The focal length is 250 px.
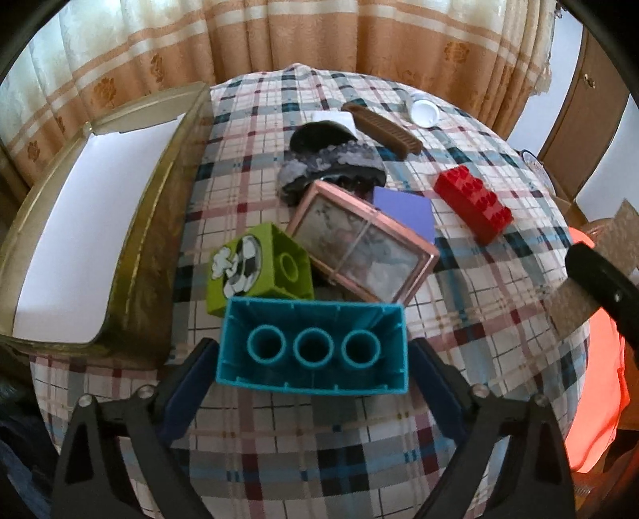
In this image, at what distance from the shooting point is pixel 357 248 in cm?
11.3

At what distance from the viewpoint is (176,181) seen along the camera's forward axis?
136 mm

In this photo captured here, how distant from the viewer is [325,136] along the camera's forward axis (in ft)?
0.452

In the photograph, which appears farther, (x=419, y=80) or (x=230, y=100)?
(x=419, y=80)

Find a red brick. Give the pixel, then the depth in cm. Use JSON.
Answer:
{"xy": [473, 204], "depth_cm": 13.9}

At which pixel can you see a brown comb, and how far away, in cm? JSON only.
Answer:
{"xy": [382, 128], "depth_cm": 19.1}

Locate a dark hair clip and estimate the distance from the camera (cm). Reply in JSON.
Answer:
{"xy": [332, 168], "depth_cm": 14.1}

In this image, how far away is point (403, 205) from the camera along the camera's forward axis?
134 mm

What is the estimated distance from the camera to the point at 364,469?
0.265 ft

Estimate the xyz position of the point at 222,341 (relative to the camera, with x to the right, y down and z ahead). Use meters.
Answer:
(-0.030, 0.023, 0.076)

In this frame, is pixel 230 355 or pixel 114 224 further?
pixel 114 224

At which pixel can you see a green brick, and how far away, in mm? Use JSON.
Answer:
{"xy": [260, 272], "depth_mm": 88}

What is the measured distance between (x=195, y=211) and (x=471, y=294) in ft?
0.632

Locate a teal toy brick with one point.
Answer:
(314, 349)

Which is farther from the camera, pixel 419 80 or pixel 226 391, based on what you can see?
pixel 419 80

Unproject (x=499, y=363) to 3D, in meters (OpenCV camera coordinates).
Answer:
(0.105, 0.051, 0.100)

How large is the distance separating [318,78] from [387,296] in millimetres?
326

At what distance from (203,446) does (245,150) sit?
0.220 meters

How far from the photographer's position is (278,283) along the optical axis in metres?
0.095

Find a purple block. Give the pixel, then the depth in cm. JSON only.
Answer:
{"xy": [405, 214], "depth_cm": 13.0}

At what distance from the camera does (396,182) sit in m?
0.171

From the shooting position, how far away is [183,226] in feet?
0.495

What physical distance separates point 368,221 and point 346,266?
24mm
